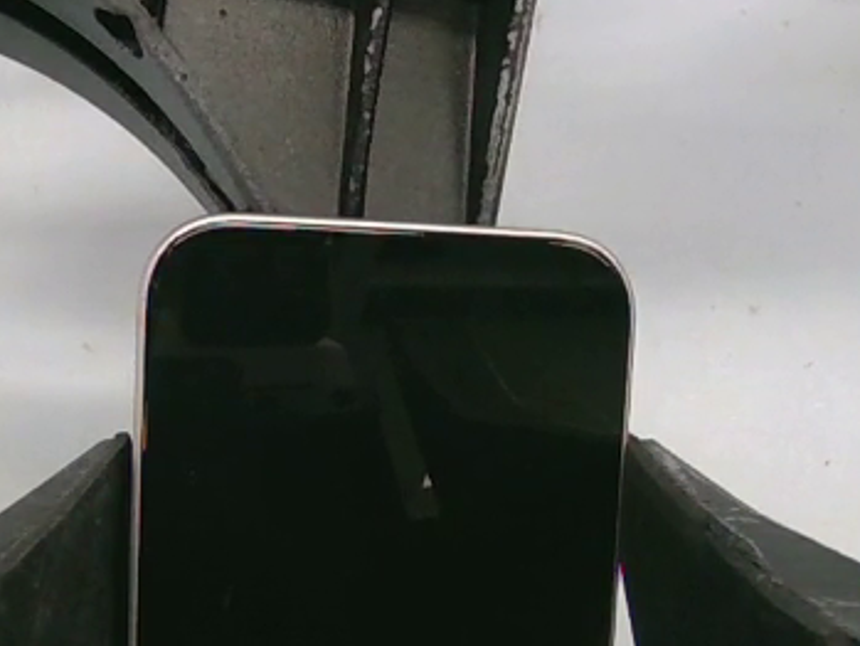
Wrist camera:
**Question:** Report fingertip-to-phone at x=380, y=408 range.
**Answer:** 0.6 inches

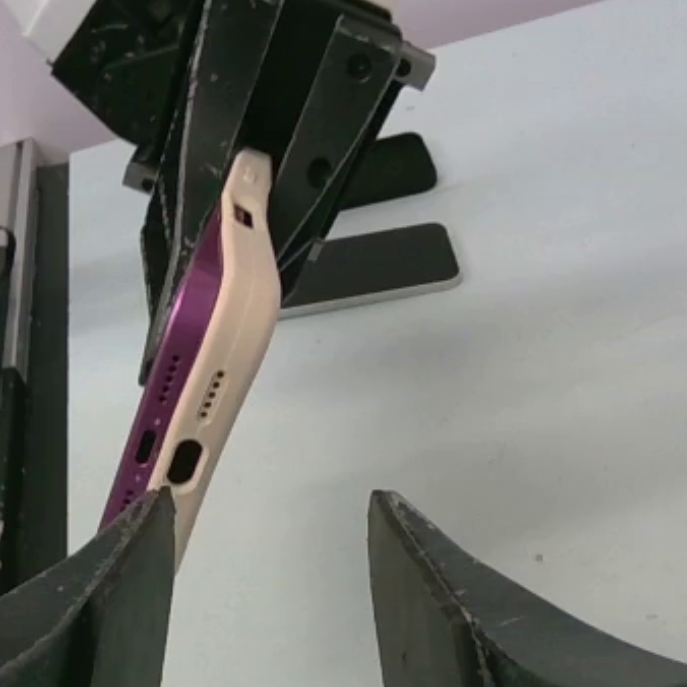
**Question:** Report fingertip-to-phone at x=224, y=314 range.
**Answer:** 1.4 inches

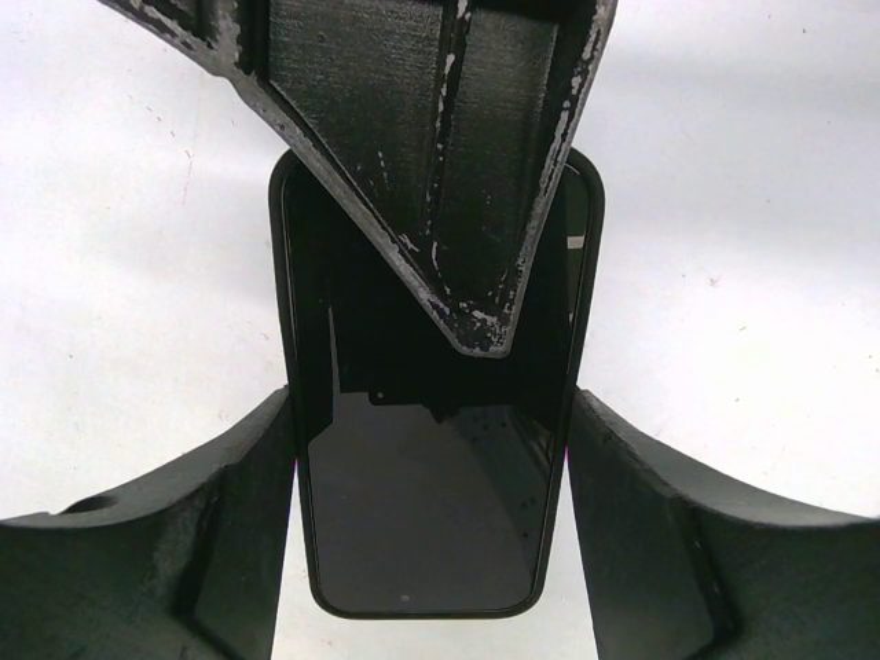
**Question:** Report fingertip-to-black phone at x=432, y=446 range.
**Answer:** 0.5 inches

